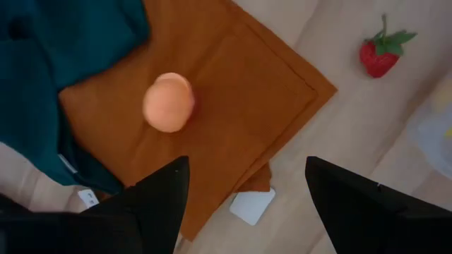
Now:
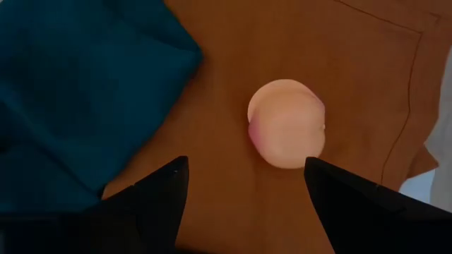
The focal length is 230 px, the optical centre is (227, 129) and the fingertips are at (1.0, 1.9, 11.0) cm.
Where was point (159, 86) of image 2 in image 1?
[113, 45]
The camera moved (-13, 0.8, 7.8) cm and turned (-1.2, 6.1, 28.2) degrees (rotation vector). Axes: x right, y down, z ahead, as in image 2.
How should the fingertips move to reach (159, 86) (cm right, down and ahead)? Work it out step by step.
In image 1: (113, 45)
Lens distortion: small
With the camera's turn undone = (113, 45) rotated by (1.2, -6.1, -28.2) degrees = (51, 109)
Shift in x = 51 − 159 = -108 px
Pixels from centre = 51 − 227 = -176 px
Depth = (focal length × move right − pixels from centre × move ahead) ÷ shift = (230 × (-13) − (-176) × 7.8) ÷ (-108) = (-2990 − (-1372.8)) ÷ (-108) = -1617.2 ÷ (-108) = 15.0 cm
Right of the camera = (x − centre x) × depth ÷ focal length = (159 − 227) × 15.0 ÷ 230 = -4.4 cm
Down from the camera = (y − centre y) × depth ÷ focal length = (86 − 129) × 15.0 ÷ 230 = -2.8 cm
Offset = (right, down, depth) − fingertips = (-4.4, -2.8, 15.0) − (1.0, 1.9, 11.0) = (-5.4, -4.7, 4.0) cm
Is that point where the fingertips would close? no
